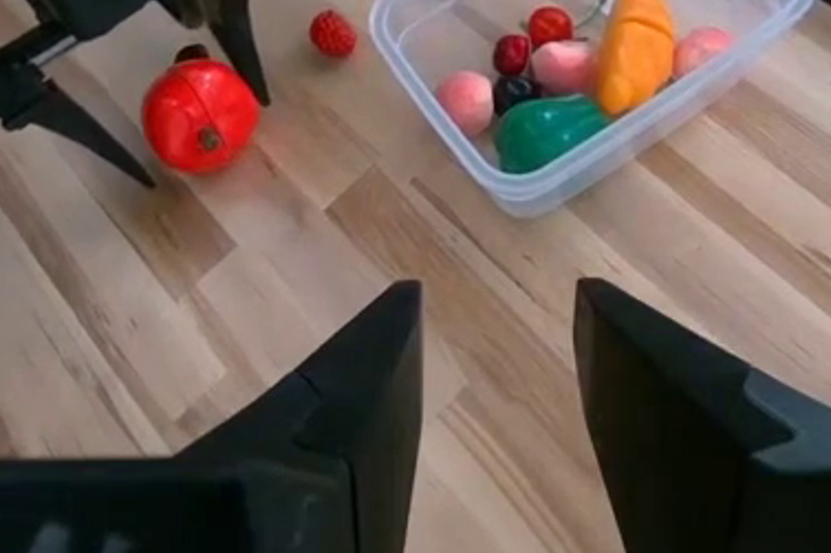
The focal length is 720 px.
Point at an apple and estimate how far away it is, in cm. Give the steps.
Location: (201, 117)
Endpoints: (156, 158), (239, 76)
Size in pixels = sqrt((239 - 156)^2 + (158 - 76)^2) = 117 px
Physical size ≈ 6.1 cm
Distance = focal length * physical size / size in pixels = 720 * 6.1 / 117 = 37.5 cm
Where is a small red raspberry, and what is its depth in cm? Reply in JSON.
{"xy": [333, 34], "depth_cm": 40.7}
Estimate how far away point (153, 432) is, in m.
0.35
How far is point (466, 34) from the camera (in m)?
0.42
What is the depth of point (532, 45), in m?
0.39
